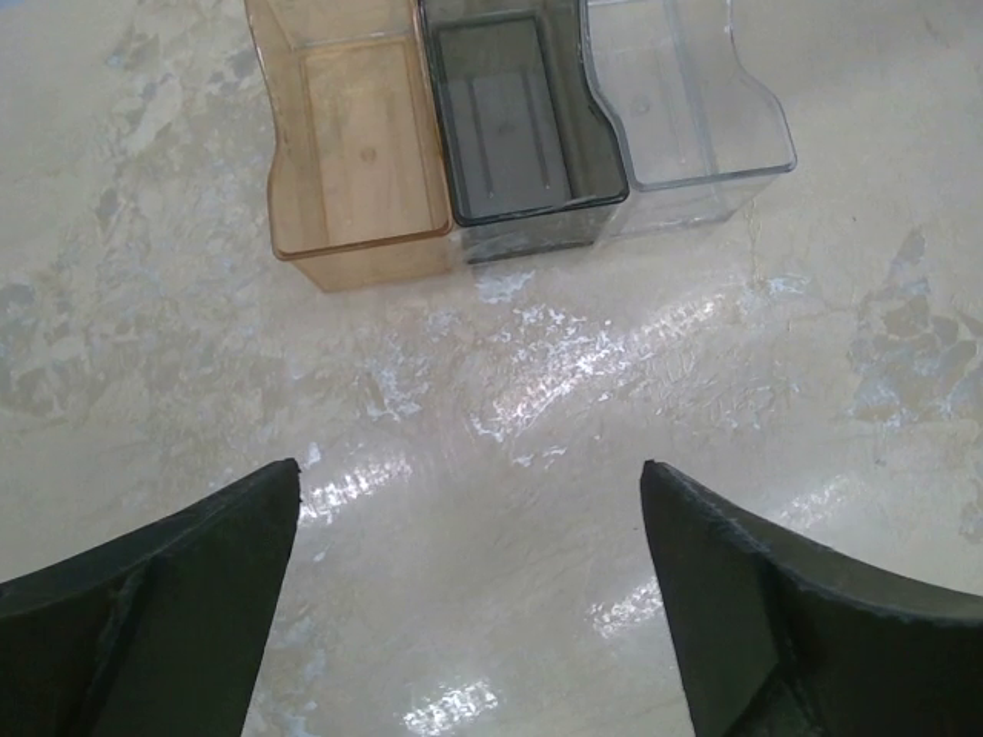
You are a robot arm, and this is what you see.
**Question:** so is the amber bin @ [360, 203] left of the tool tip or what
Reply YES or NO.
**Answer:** YES

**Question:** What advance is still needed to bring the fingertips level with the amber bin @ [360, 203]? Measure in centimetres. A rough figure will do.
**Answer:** 21cm

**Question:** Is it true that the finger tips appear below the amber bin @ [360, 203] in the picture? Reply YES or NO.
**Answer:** YES

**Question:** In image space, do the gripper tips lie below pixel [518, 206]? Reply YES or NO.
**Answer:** YES

